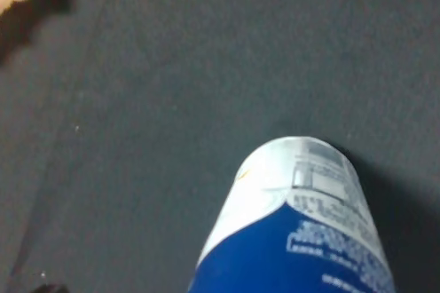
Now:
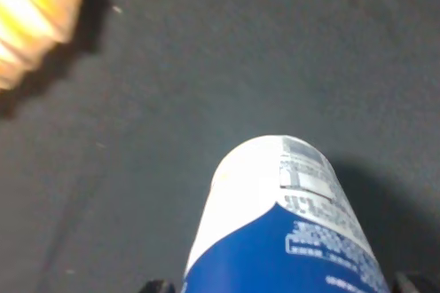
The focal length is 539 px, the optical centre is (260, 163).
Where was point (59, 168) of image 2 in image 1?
[28, 154]
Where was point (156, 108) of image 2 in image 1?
[142, 83]
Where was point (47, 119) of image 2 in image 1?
[10, 95]
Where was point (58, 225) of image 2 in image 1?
[29, 220]
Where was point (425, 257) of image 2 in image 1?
out of view
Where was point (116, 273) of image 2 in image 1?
[100, 276]
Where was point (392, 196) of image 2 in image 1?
[432, 194]
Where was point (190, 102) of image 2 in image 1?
[184, 76]
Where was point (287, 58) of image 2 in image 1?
[306, 20]
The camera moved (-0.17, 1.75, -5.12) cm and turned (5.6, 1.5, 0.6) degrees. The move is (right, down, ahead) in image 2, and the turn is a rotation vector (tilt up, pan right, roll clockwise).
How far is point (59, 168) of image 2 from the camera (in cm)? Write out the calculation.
Match in image 1: (28, 154)
Lens distortion: small
Without the rotation = (28, 154) rotated by (-5.6, -1.5, -0.6) degrees = (10, 210)
Disparity in x = 10 - 59 = -49 px
Pixels from centre = 10 - 260 = -250 px
Depth = (focal length × move right - pixels from centre × move ahead) / disparity = (539 × (-0.17) - (-250) × (-5.12)) / (-49) = (-91.63 - 1280) / (-49) = -1371.63 / (-49) = 28.0 cm
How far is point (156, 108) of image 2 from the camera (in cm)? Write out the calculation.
Match in image 1: (142, 83)
Lens distortion: small
Without the rotation = (142, 83) rotated by (-5.6, -1.5, -0.6) degrees = (128, 137)
Disparity in y = 137 - 108 = 29 px
Pixels from centre = 137 - 163 = -26 px
Depth = (focal length × move down - pixels from centre × move ahead) / disparity = (539 × 1.75 - (-26) × (-5.12)) / 29 = (943.25 - 133.12) / 29 = 810.13 / 29 = 27.9 cm
